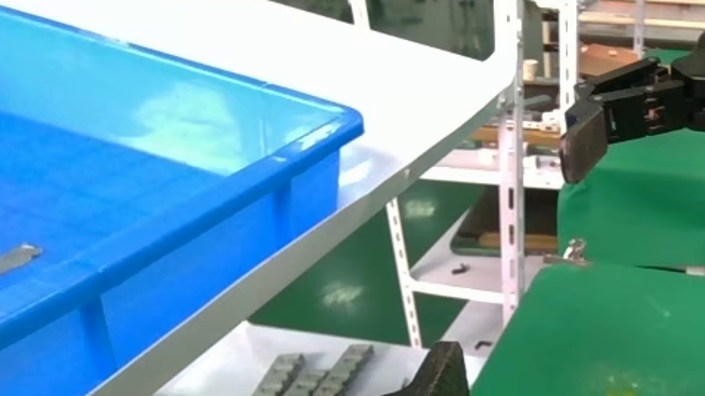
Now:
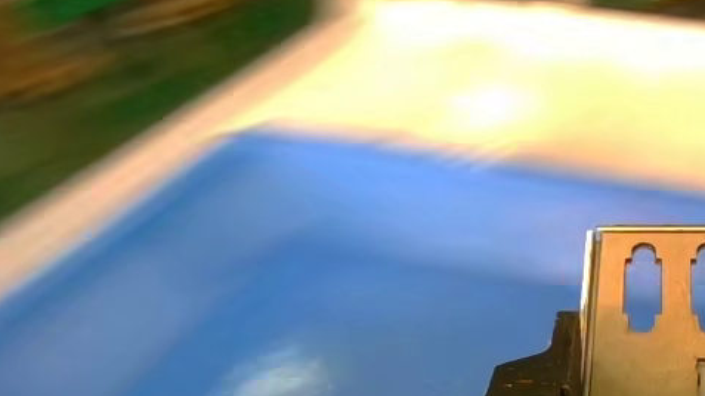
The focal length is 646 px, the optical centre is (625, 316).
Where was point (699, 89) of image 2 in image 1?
[394, 82]
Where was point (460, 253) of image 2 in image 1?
[84, 132]
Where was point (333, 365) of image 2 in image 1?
out of view
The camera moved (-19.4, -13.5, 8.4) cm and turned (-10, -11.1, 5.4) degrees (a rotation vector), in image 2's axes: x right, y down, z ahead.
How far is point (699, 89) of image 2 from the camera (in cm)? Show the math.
In image 1: (394, 82)
Lens distortion: small
With the camera's turn undone = (394, 82) rotated by (10, 11.1, -5.4) degrees = (489, -20)
Disparity in x = 489 - 699 = -210 px
Pixels from centre = 489 - 625 = -136 px
Depth = (focal length · move right - pixels from centre · move ahead) / disparity = (646 · (-19.4) - (-136) · 8.4) / (-210) = (-12532.4 - (-1142.4)) / (-210) = -11390 / (-210) = 54.2 cm
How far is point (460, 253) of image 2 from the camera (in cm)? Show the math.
In image 1: (84, 132)
Lens distortion: too large to triangulate
Estimated depth ≈ 38.5 cm
